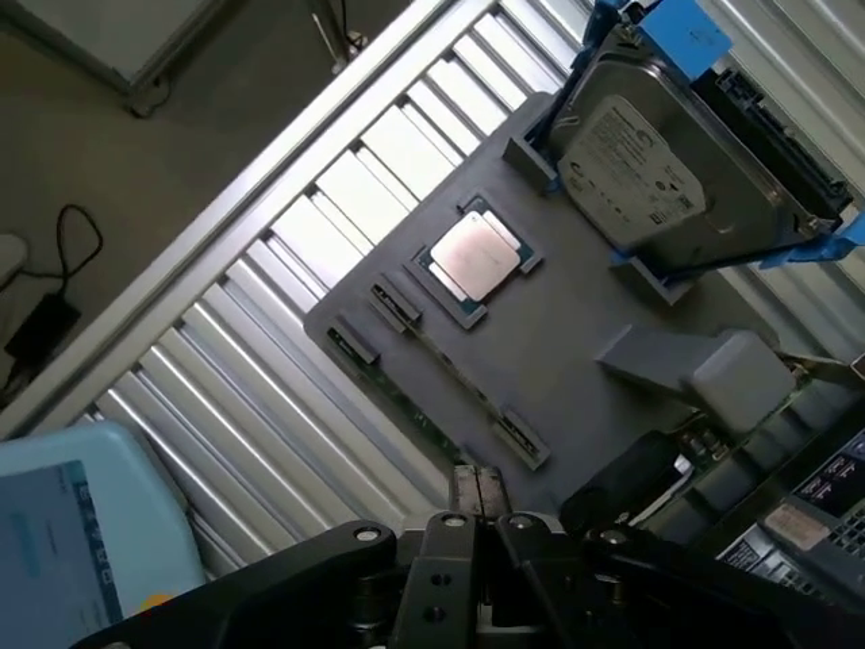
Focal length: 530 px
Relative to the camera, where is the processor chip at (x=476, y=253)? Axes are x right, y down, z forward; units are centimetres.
2.6, -4.5, 30.9
